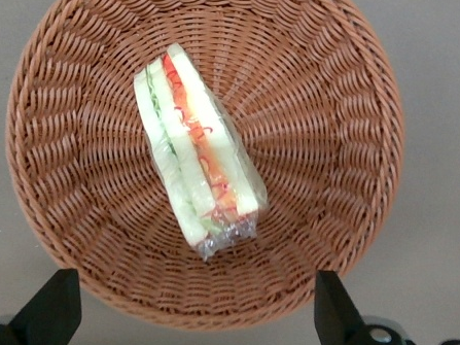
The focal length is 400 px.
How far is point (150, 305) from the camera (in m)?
0.321
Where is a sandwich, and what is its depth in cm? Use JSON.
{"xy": [198, 159], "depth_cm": 24.3}
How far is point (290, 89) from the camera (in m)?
0.323
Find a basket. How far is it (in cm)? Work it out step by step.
Location: (329, 50)
Edge pixels: (48, 252), (360, 13)
Apparent size = √((360 - 48)² + (252 - 13)²) = 393 px
True size ≈ 29.1 cm
Depth = focal length · true size / apparent size = 400 · 29.1 / 393 = 29.6 cm
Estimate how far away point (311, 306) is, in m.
0.371
